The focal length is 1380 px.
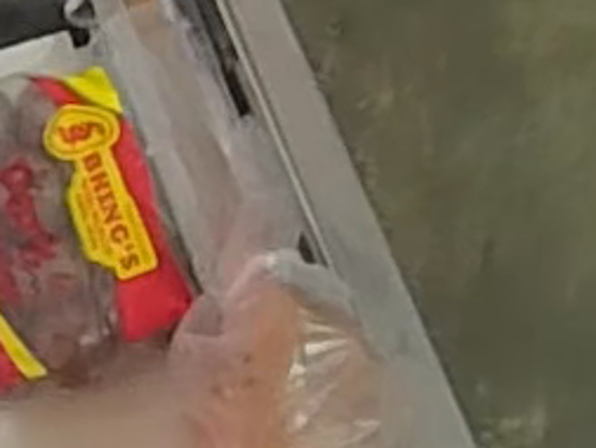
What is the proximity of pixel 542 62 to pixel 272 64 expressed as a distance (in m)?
0.860

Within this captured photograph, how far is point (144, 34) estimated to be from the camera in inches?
22.64

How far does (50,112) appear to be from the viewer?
0.552m

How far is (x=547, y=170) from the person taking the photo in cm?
134.7

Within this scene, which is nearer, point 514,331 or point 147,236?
point 147,236

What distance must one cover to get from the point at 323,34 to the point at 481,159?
197 mm

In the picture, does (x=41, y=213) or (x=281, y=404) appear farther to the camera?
(x=41, y=213)

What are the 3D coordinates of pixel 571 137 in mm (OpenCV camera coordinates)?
(262, -83, 1353)

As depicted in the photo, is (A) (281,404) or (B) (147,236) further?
(B) (147,236)

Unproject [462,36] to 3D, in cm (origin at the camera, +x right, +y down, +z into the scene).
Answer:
(16.2, -18.5, 137.2)

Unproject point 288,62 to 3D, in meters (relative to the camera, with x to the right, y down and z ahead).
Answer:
(-0.004, -0.065, 0.552)

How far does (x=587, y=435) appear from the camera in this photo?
1284 mm

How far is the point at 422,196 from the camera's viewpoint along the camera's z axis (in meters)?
1.352

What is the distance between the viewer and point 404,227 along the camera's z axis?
4.410 ft

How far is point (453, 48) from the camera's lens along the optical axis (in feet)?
4.494

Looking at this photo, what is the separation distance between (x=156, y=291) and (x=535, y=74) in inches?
35.66

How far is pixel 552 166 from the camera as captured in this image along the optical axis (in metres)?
1.348

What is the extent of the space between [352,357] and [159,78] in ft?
0.541

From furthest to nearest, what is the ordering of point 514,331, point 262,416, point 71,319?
point 514,331, point 71,319, point 262,416

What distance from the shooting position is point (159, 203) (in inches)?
21.41

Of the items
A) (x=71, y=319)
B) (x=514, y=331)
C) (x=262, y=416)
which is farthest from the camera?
(x=514, y=331)

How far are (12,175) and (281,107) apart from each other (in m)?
0.110

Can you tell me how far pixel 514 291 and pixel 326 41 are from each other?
30.3cm
